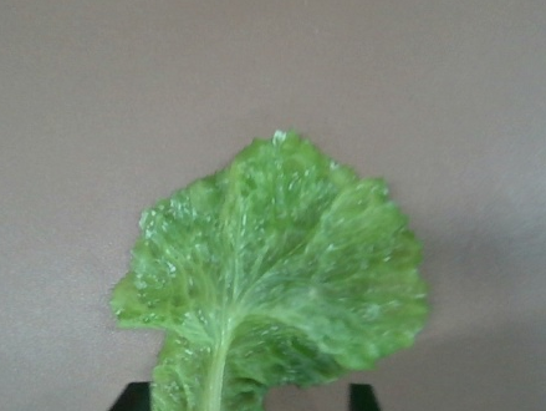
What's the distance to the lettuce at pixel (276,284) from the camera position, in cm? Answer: 20.0
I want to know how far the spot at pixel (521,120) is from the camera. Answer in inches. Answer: 9.0
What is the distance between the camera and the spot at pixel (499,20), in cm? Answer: 23.7
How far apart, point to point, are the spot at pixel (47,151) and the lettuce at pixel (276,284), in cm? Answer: 12.7
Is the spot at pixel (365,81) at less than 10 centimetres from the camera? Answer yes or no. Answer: No
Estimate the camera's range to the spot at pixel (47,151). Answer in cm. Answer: 23.1
